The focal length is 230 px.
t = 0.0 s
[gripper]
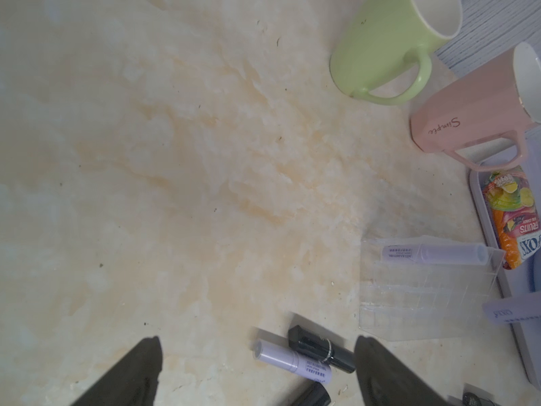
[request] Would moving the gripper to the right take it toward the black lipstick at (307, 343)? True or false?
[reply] True
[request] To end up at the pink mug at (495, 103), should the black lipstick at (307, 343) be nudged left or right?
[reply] Right
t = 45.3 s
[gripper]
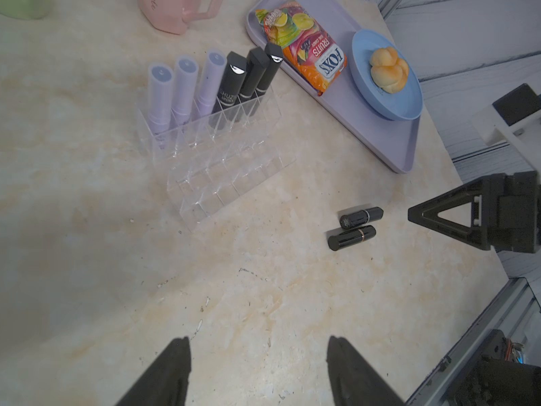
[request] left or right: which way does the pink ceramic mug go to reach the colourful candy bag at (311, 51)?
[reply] Right
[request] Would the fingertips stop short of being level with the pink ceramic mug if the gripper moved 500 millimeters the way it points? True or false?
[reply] False
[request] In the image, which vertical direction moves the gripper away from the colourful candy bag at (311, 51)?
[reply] Down
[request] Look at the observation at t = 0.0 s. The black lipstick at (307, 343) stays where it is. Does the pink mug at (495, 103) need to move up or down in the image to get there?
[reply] Down
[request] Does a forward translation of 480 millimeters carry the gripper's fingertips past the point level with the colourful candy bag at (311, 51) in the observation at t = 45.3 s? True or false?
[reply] True
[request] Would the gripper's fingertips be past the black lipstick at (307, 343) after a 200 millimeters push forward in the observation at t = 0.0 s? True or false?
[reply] True
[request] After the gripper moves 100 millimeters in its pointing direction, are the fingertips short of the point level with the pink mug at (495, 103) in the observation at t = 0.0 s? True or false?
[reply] True
